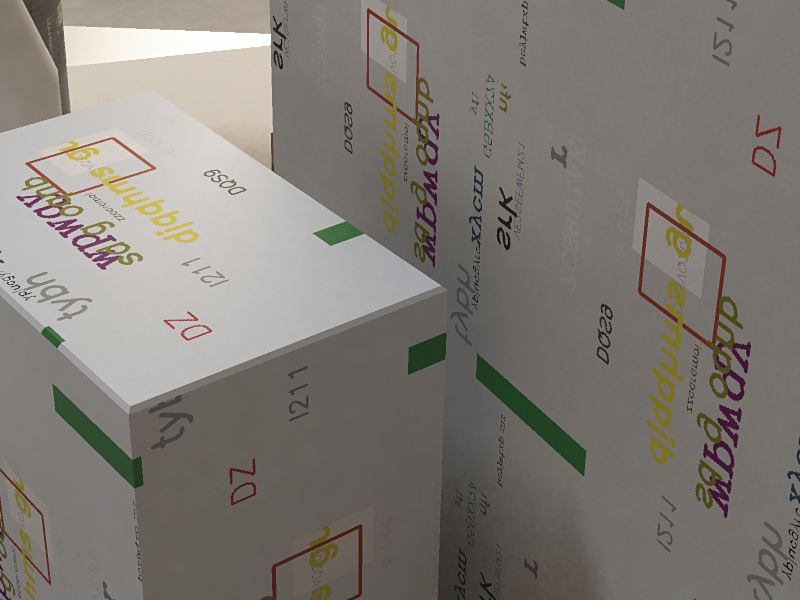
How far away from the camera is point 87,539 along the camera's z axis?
29.8 centimetres

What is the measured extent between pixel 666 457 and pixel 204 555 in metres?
0.076

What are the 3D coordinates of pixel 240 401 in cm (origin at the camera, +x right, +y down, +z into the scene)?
(-2.5, 1.6, 28.0)

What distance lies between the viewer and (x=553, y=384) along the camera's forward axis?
0.305 m

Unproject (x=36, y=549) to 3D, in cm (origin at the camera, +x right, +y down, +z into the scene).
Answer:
(-6.5, 4.5, 32.1)

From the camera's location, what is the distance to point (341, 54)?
1.125 ft

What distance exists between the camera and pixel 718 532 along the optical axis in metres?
0.273

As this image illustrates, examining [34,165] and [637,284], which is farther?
[34,165]

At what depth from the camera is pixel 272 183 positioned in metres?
0.328

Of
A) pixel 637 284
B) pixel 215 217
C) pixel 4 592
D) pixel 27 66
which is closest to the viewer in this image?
pixel 637 284

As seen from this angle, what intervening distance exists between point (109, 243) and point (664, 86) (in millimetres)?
104

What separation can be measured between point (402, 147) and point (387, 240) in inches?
0.90

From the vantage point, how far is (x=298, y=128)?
14.52 inches

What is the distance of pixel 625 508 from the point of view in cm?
29.5

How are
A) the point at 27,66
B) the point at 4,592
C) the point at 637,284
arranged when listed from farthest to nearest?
the point at 27,66 → the point at 4,592 → the point at 637,284

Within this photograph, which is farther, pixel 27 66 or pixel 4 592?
pixel 27 66

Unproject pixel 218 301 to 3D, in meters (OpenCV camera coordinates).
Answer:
(-0.030, 0.000, 0.293)

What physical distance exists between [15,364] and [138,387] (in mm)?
37

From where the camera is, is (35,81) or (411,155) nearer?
(411,155)

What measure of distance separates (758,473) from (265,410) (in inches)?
3.06

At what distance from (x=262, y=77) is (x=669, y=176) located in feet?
1.653

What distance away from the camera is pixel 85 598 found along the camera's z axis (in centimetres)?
30.8

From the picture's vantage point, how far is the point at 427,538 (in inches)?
12.76
